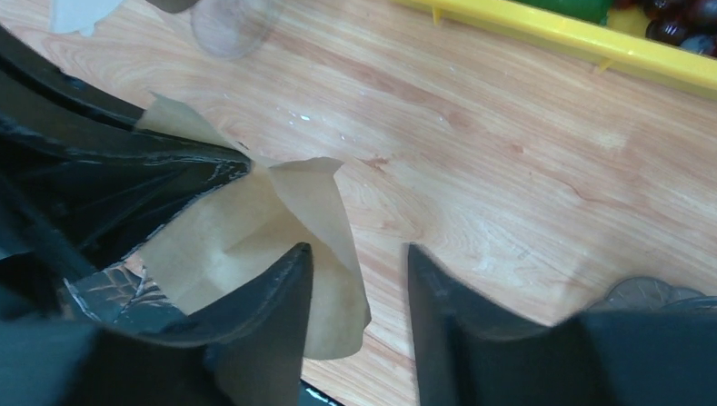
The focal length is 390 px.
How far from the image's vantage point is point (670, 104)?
0.910ft

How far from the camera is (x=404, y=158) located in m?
0.322

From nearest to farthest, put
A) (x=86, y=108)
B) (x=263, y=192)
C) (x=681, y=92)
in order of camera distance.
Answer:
(x=86, y=108)
(x=263, y=192)
(x=681, y=92)

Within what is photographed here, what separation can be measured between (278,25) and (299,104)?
2.87 inches

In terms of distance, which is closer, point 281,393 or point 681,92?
point 281,393

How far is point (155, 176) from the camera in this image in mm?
151

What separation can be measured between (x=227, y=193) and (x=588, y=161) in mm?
259

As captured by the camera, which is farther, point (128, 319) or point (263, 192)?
point (128, 319)

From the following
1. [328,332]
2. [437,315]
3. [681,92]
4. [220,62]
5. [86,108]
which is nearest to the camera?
[437,315]

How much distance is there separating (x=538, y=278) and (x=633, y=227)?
7.7cm

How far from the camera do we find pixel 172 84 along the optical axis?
0.368 meters

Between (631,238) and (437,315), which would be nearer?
(437,315)

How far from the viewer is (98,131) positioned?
0.392 feet

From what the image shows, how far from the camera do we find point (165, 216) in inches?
6.68

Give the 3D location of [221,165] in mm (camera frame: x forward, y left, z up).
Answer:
(170, 60, 16)

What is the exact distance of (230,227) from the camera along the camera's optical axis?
180 mm

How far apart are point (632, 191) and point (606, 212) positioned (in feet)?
0.078

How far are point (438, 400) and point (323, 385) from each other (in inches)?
11.75

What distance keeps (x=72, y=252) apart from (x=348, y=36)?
26.7 centimetres

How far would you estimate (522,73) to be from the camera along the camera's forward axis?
29.9 cm

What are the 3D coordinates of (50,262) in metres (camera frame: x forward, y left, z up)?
(0.131, 0.104, -0.020)

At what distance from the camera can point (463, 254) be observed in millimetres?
314

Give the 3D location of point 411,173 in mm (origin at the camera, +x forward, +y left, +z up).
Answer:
(321, -43, 25)
